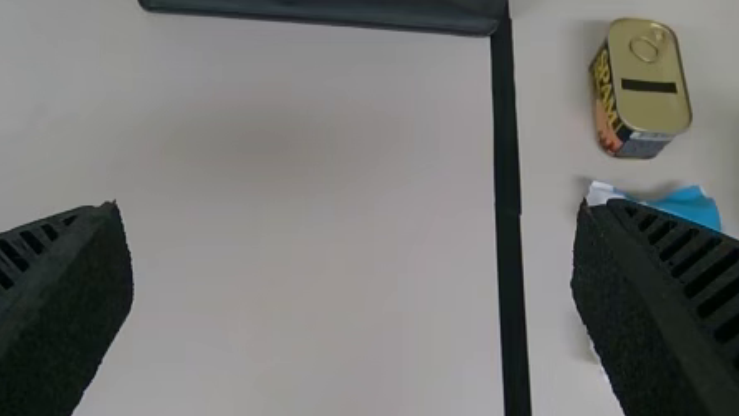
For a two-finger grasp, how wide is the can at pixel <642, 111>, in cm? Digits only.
6.4
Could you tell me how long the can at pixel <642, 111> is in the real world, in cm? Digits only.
10.6
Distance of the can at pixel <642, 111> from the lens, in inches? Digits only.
18.2
